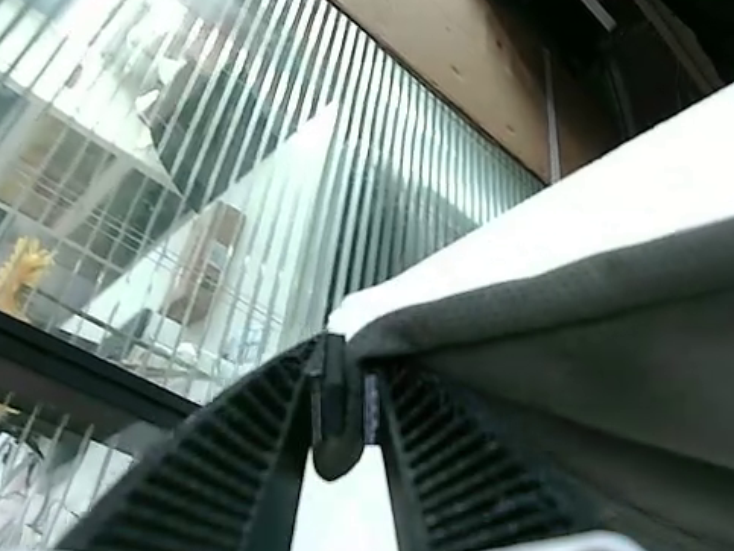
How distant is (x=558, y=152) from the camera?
60.76 inches

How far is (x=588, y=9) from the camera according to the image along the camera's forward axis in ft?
6.034

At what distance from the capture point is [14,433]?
70.9cm

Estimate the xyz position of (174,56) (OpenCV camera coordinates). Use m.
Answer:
(-0.289, -0.327, 1.028)

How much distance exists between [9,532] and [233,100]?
2.164 ft

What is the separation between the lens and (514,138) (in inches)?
56.85

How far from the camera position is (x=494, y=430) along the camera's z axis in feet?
0.329

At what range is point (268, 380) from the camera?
0.117m

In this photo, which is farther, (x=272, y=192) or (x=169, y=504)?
(x=272, y=192)

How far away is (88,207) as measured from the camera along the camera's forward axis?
866 millimetres

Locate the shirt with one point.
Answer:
(626, 348)

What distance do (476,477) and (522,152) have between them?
1413mm

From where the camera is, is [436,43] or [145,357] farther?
[436,43]

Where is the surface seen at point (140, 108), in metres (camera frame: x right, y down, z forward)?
(-0.316, -0.234, 0.963)

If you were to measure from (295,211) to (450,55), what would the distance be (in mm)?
589

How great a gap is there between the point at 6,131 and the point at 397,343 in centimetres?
85.0

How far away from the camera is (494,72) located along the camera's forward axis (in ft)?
4.971

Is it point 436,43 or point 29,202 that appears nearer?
point 29,202
